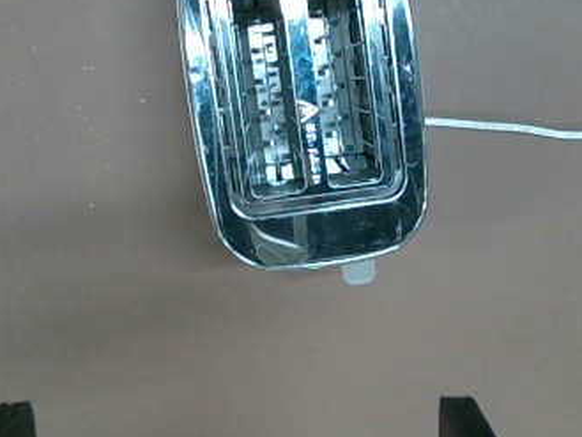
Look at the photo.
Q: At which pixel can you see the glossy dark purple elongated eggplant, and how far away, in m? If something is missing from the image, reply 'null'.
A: null
Q: Give a pixel on the toaster, and its distance along the optical axis in m. If something is missing from the image, reply 'null'.
A: (303, 105), 0.454m
